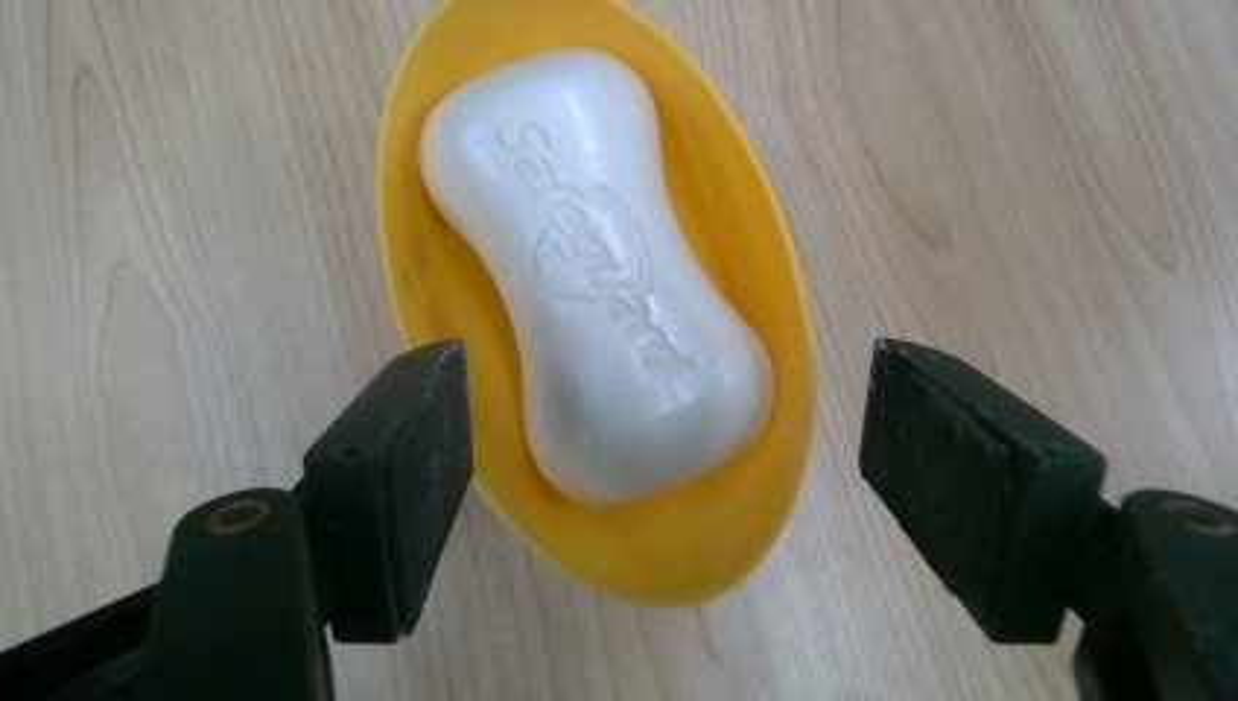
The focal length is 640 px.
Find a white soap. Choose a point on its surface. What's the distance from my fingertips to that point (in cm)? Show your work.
Where the fingertips would meet: pixel (668, 387), depth ~ 11.2 cm
White soap: pixel (643, 354), depth ~ 11.6 cm
Ahead = object depth - fingertip depth = 11.6 - 11.2 = 0.4 cm
Right of the fingertips ~ -0.4 cm
Down from the fingertips ~ -0.6 cm
Straight-line distance = sqrt(ahead**2 + right**2 + down**2) = sqrt(0.4**2 + (-0.4)**2 + (-0.6)**2) = 0.8 cm
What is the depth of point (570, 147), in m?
0.121
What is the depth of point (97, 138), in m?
0.180
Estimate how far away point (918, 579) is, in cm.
16.7
